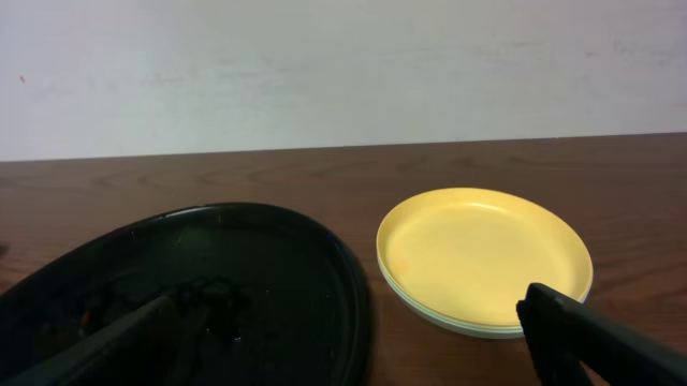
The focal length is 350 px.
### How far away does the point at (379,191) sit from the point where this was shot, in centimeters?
Around 48.0 centimeters.

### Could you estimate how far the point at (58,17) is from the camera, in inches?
Around 21.7 inches.

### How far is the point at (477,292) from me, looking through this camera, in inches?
Around 12.0 inches.

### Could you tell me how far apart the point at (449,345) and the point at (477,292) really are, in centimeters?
Around 6.0 centimeters.

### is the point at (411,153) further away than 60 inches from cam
No.

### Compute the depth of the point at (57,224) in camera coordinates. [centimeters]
Around 49.0 centimeters.

